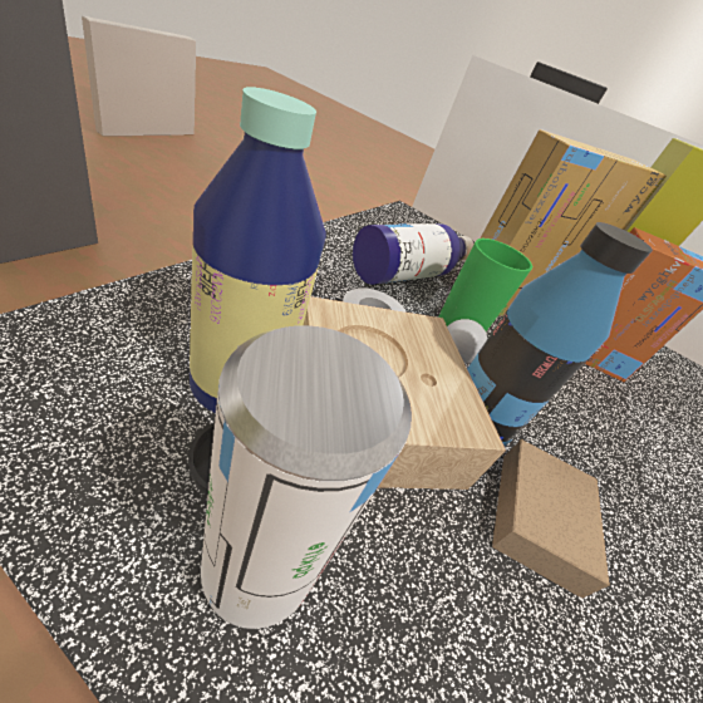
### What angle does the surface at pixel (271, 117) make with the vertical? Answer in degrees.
~0 degrees

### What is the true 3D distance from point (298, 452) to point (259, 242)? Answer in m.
~0.11 m

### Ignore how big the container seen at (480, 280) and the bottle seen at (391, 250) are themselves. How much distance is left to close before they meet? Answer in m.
~0.04 m

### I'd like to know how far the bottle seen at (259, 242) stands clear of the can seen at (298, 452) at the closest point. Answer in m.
~0.06 m

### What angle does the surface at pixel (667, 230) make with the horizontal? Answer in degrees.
~90 degrees

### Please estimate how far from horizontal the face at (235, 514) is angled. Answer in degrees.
~90 degrees

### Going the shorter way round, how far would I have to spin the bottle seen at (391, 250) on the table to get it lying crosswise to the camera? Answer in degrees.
~34 degrees

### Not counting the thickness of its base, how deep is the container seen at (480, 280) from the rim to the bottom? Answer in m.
~0.08 m

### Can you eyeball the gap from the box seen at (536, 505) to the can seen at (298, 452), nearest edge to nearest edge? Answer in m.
~0.11 m

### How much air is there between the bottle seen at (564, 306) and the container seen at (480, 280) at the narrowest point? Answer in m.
~0.07 m

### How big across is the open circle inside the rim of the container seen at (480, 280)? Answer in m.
~0.05 m

